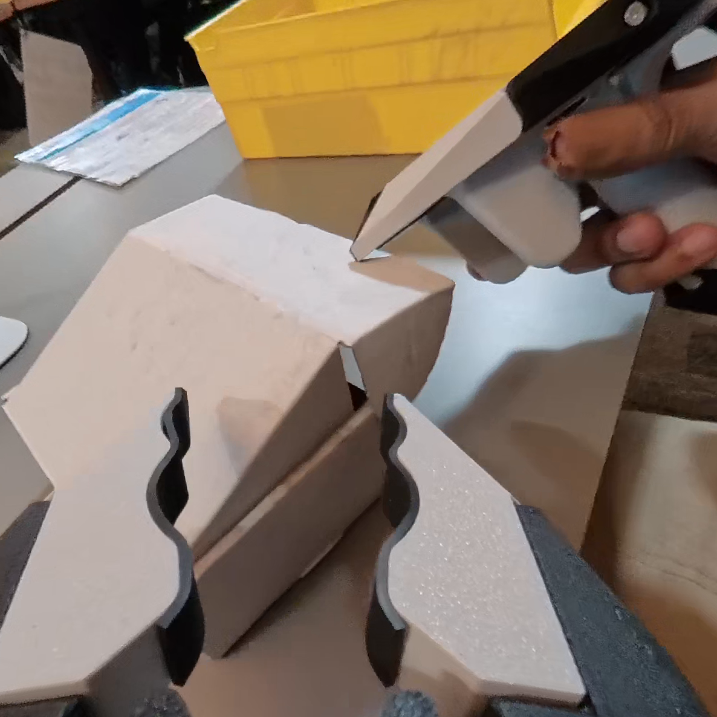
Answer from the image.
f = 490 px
Input: If you measured straight from the spot at (x=578, y=37) to the spot at (x=58, y=369) with a ruler, what would you get? Round it. Reply in plain English.
Output: Close to 21 cm.
Input: Estimate depth: the spot at (x=526, y=432). Round it. Reply in plain English.
Output: I'd estimate 22 cm.
Input: Is it the case that the spot at (x=265, y=469) lies farther from the camera than the spot at (x=350, y=198)?
Output: no
Input: Let me know the depth of the spot at (x=578, y=37). Round it. Reply in plain English.
Output: Approximately 17 cm.
Input: how far away is the spot at (x=458, y=398) from the spot at (x=526, y=432)
Round it. Reply in plain English.
Output: I get 4 cm.
Input: Depth to the spot at (x=58, y=369), please. Round it. Reply in plain English.
Output: I'd say 18 cm.
Input: How much more depth does the spot at (x=458, y=398) have than the spot at (x=488, y=624)? Round it. Reply in plain English.
Output: That's about 18 cm.
